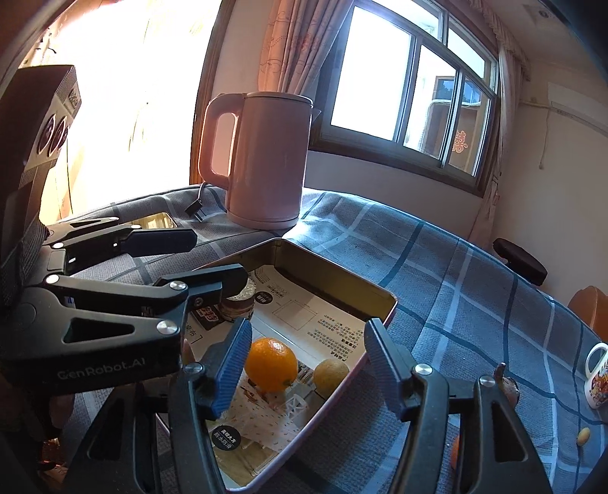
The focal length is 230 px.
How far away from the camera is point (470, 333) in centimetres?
22.8

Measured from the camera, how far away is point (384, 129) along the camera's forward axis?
1.229m

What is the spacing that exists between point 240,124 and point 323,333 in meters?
0.333

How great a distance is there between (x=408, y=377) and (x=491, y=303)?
1.072ft

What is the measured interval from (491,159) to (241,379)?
2483 millimetres

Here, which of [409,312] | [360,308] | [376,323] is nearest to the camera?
[376,323]

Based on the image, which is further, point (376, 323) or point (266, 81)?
point (266, 81)

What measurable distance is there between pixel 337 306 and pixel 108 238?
0.714 ft

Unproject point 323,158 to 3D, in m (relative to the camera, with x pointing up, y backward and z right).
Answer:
(0.525, -1.109, 0.085)

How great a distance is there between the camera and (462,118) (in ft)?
4.469

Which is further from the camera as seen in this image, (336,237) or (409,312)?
(336,237)

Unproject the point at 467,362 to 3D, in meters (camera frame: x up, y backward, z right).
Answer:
(-0.108, -0.189, 0.173)

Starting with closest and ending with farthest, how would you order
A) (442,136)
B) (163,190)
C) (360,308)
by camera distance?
1. (360,308)
2. (163,190)
3. (442,136)

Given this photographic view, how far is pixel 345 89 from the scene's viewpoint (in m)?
1.009

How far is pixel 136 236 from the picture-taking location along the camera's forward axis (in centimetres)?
12.2

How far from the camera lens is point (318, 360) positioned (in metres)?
0.183

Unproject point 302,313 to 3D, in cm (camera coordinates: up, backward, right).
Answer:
(-5.1, -22.8, -0.4)

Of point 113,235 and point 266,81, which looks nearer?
point 113,235

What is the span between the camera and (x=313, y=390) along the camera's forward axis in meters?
0.156

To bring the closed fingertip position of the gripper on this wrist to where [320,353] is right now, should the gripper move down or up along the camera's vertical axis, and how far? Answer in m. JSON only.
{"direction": "down", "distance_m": 0.042}

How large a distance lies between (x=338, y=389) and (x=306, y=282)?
15.8 cm

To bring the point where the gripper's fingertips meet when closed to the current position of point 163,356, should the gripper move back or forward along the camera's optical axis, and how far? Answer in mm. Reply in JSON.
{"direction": "back", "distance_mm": 67}

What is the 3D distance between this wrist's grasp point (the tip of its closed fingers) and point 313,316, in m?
0.100

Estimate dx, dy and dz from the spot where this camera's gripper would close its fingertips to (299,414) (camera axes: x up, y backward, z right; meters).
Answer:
(-0.070, -0.008, -0.006)

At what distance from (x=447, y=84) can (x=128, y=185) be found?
2201 millimetres

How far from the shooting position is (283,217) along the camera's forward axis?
0.389m

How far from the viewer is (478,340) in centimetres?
21.9
